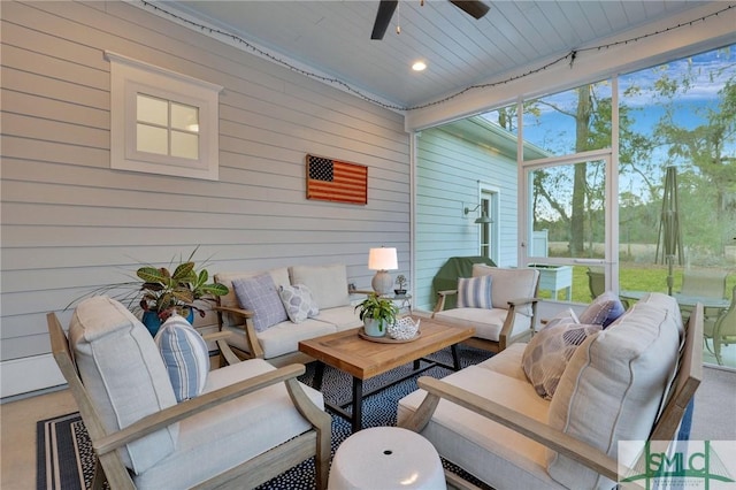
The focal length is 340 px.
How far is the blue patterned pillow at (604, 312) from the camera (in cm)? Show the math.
Endpoints: (580, 323), (617, 295)
Physical span ≈ 25.9 cm
Apparent span = √((617 − 580)² + (323 − 295)²) = 46 px
Distance = focal length × physical span / apparent span = 340 × 25.9 / 46 = 191.4 cm
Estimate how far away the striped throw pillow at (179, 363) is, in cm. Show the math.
Endpoints: (171, 316), (199, 394)
Physical span ≈ 37.7 cm
Apparent span = √((199 − 171)² + (394 − 316)²) = 83 px
Distance = focal length × physical span / apparent span = 340 × 37.7 / 83 = 154.4 cm
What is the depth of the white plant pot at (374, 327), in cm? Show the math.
Endpoints: (362, 327), (386, 327)
Physical span ≈ 17.8 cm
Apparent span = 386 − 362 = 24 px
Distance = focal length × physical span / apparent span = 340 × 17.8 / 24 = 252.2 cm
